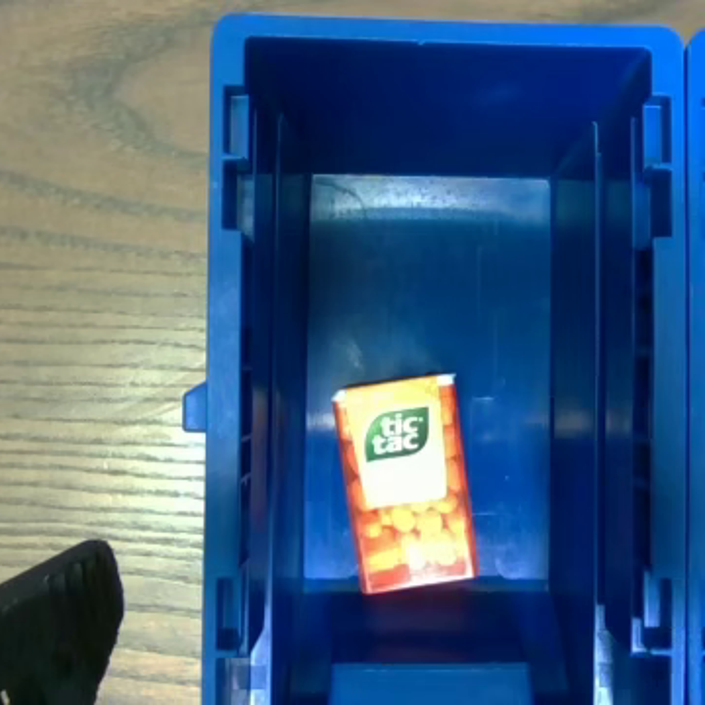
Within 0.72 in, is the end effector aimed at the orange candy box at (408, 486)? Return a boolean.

False

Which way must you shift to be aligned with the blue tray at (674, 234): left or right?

Right

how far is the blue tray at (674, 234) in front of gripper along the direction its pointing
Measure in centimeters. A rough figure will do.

6 cm

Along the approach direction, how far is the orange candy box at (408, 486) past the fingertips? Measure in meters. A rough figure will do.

0.08 m

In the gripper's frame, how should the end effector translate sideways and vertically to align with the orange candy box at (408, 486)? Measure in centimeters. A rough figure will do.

Left 1 cm, down 5 cm

